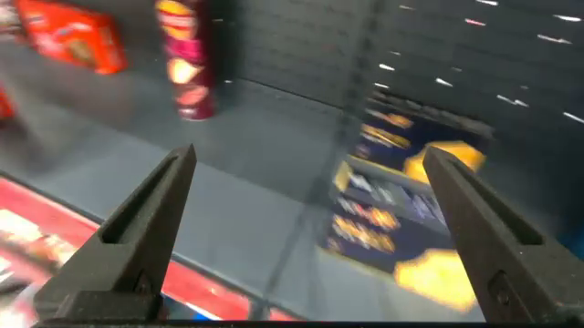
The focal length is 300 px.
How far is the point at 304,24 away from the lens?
406mm

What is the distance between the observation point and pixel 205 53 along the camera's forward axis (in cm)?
42.9

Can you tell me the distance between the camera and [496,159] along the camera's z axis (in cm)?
44.7

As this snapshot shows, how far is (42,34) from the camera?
540mm

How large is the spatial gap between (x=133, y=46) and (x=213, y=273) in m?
0.433

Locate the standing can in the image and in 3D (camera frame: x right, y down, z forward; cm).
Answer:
(187, 59), at (-14.3, -14.6, 41.1)

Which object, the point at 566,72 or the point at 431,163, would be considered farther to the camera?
the point at 566,72

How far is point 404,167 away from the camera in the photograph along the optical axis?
1.522 ft

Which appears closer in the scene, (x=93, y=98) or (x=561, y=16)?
(x=561, y=16)

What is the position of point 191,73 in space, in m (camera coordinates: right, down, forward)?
(-0.143, -0.132, 0.426)

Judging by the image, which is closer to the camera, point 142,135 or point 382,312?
point 382,312

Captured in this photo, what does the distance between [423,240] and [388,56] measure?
24.3 cm

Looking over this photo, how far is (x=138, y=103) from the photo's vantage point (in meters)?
0.492

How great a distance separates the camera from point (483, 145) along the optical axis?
434mm

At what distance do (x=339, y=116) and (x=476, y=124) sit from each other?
0.192 m

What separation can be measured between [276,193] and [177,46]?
0.781 feet

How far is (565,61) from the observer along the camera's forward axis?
0.343 m

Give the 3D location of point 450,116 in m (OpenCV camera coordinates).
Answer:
(0.211, -0.066, 0.396)
